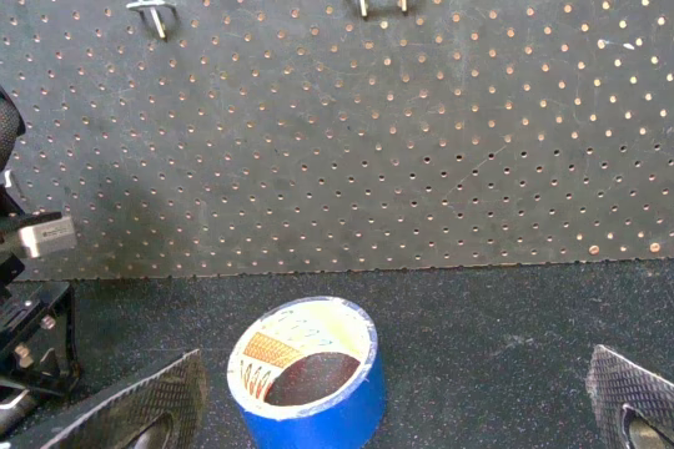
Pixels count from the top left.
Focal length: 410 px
Is the tape roll @ x=306, y=372 sitting left or right of the fingertips?
(A) right
(B) left
Answer: (B) left
For the gripper to line up with the tape roll @ x=306, y=372, what vertical move in the gripper's own frame is needed?
(A) 15.2 cm down
(B) 15.2 cm up
Answer: (A) 15.2 cm down
Along the gripper's pointing direction, would the tape roll @ x=306, y=372 lie beyond a 9 cm advance?
(A) No
(B) Yes
Answer: (B) Yes
